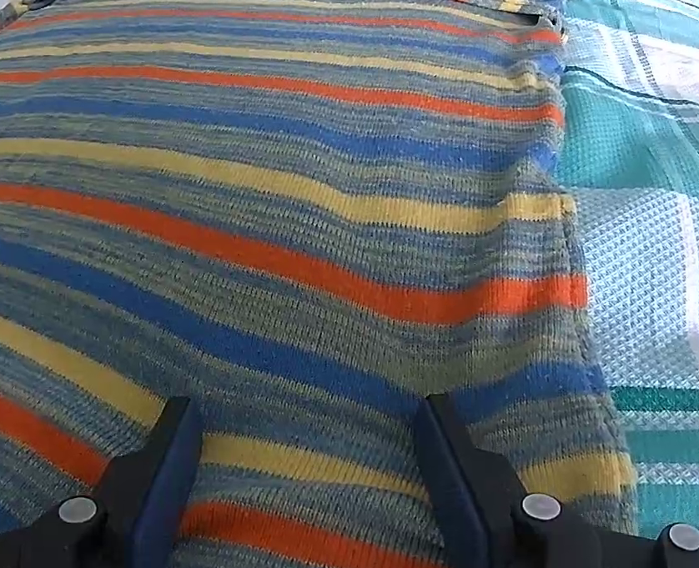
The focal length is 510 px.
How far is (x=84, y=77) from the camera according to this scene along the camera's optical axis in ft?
0.656

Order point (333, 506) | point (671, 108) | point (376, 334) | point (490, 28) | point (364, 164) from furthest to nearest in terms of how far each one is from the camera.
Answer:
point (490, 28), point (671, 108), point (364, 164), point (376, 334), point (333, 506)

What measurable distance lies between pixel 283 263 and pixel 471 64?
130mm

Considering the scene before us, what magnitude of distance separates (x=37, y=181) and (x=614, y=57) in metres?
0.275

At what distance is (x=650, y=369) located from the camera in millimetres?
111

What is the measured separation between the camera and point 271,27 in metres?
0.229

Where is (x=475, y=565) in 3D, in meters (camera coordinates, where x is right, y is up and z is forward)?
(0.021, -0.044, 0.072)

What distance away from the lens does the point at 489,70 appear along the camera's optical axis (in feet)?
0.658

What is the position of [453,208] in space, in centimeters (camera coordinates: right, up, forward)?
(3.1, 2.2, 15.1)

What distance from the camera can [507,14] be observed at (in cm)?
25.0

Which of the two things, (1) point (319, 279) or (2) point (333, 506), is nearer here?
(2) point (333, 506)

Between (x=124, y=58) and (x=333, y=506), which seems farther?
(x=124, y=58)

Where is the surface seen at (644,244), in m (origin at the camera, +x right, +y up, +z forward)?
(0.088, 0.011, 0.135)

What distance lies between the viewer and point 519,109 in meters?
0.178

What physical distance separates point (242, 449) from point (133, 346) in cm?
3.8

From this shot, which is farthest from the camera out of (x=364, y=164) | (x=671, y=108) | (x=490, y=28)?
(x=490, y=28)

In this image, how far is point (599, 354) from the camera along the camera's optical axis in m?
0.114

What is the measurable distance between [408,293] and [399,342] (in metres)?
0.015

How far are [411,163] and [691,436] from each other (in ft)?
0.377

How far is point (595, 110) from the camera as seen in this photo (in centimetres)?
18.6

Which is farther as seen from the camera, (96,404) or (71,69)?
(71,69)

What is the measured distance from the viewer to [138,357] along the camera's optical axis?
0.118 m

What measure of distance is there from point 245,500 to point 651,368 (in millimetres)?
100
